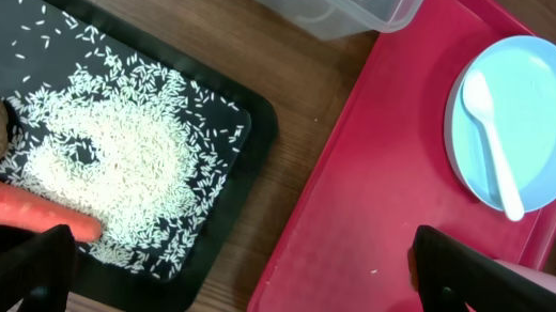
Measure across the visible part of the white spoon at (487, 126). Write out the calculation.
Physical span ≈ 15.6 cm
Endpoints: (467, 72), (521, 217)
Span in the image = √((521 - 467)² + (217 - 72)²) = 155 px
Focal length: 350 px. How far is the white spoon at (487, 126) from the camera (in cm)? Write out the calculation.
Depth = focal length × physical span / span in the image = 350 × 15.6 / 155 = 35.2 cm
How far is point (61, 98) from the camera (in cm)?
26.9
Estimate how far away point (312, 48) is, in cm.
32.3
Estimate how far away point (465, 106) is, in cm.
35.6
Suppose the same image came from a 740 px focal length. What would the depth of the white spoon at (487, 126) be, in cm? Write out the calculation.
Depth = focal length × physical span / span in the image = 740 × 15.6 / 155 = 74.5 cm
